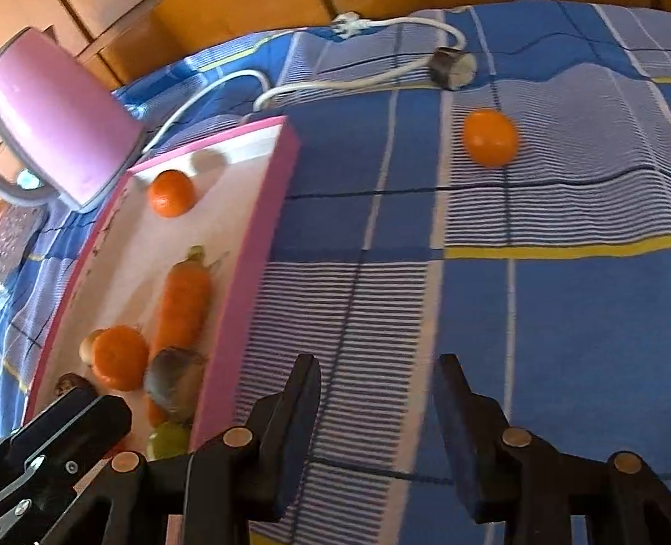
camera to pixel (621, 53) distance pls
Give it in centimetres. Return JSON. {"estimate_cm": 20.7}
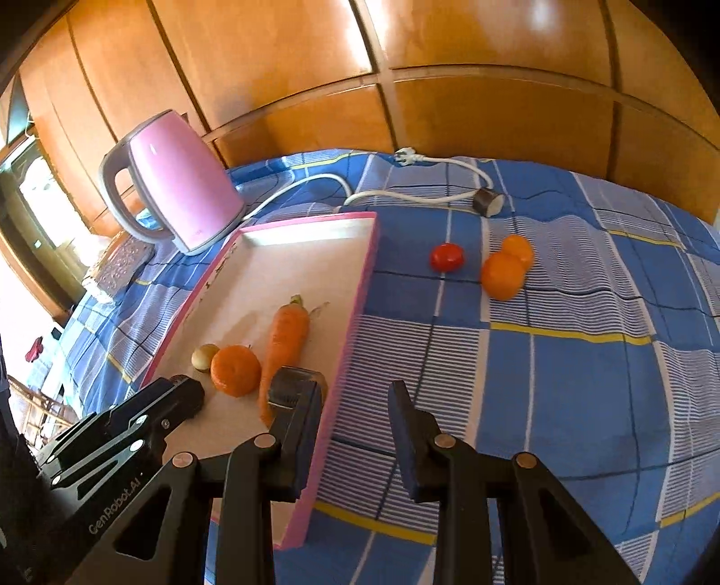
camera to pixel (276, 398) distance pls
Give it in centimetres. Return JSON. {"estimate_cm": 16.3}
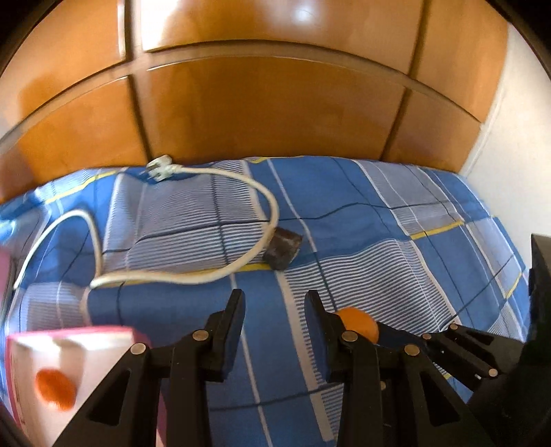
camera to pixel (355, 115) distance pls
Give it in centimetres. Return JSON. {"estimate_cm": 26.0}
